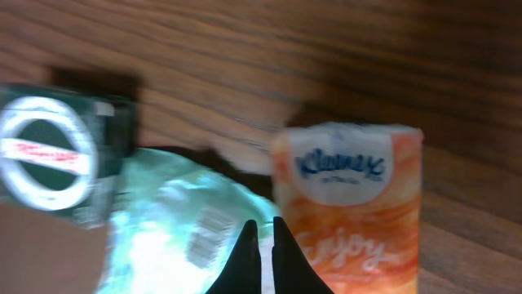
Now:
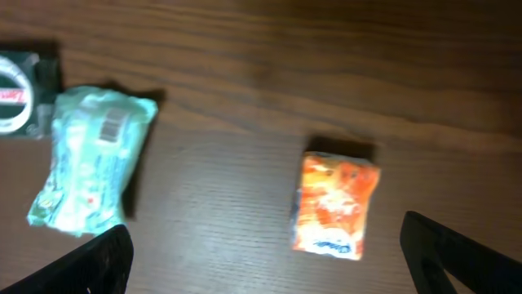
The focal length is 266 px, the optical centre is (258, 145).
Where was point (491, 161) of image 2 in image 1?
out of view
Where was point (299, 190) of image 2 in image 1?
out of view
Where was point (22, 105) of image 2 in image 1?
[75, 174]
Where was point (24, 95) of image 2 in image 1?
[82, 163]
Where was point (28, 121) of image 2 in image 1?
[80, 202]
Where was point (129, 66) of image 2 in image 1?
[241, 129]
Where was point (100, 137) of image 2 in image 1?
[187, 258]
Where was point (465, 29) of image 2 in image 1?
out of view
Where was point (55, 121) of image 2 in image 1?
[118, 213]
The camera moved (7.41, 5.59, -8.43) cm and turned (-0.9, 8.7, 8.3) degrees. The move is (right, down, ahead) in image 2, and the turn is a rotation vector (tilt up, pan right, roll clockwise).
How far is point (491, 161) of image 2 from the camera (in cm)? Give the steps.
Same point in image 1: out of view, so can't triangulate
Estimated depth ≈ 20.5 cm
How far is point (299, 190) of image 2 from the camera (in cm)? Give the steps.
Same point in image 1: out of view, so can't triangulate
Estimated depth ≈ 19.4 cm
